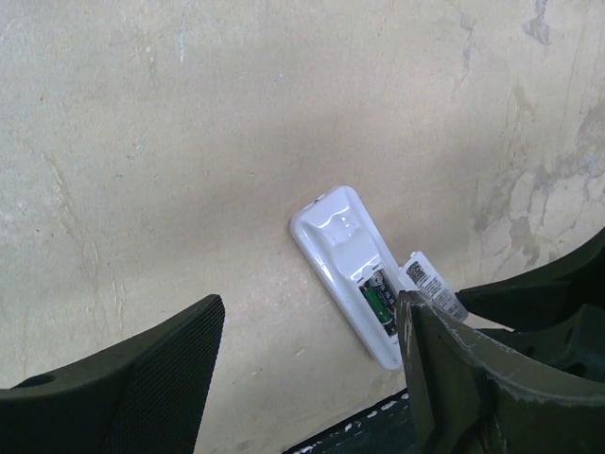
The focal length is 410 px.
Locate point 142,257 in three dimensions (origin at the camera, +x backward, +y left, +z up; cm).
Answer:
(-23.4, 8.9, -1.7)

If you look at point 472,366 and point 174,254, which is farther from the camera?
point 174,254

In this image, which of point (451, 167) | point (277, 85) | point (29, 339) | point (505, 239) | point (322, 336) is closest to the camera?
point (29, 339)

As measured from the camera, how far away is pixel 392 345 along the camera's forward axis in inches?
10.79

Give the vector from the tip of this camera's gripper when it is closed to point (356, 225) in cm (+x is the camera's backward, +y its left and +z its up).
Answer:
(-10.7, -3.0, 2.6)

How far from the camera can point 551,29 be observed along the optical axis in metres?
0.33

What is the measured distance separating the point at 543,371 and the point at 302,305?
202 millimetres

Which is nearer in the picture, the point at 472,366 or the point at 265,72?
the point at 472,366

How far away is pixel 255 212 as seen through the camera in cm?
25.4

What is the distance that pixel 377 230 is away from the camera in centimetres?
28.5

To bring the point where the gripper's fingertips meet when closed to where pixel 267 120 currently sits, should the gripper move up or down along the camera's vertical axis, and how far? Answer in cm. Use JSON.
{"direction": "up", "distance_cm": 9.1}

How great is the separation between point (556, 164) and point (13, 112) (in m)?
0.39

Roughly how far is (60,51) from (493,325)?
1.114ft

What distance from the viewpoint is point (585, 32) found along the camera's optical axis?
0.34 meters

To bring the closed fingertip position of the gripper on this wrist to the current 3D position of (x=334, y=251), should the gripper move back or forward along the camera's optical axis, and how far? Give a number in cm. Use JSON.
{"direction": "forward", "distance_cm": 10.5}

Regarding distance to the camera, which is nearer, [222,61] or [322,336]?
[222,61]

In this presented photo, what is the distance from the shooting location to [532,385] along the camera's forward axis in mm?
67

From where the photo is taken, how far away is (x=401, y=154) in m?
0.29

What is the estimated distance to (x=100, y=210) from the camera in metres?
0.23

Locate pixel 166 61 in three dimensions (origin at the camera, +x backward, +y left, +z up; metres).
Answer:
(-0.230, 0.074, 0.091)

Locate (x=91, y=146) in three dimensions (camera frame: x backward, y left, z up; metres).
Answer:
(-0.221, 0.109, 0.042)

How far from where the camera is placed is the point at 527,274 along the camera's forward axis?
0.21 metres

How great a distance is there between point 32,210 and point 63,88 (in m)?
0.06

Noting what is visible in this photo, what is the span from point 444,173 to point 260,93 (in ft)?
0.49

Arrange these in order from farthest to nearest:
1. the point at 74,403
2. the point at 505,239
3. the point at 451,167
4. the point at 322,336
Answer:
the point at 505,239 → the point at 451,167 → the point at 322,336 → the point at 74,403

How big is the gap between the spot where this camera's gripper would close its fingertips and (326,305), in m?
0.13

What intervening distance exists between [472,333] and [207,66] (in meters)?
0.21
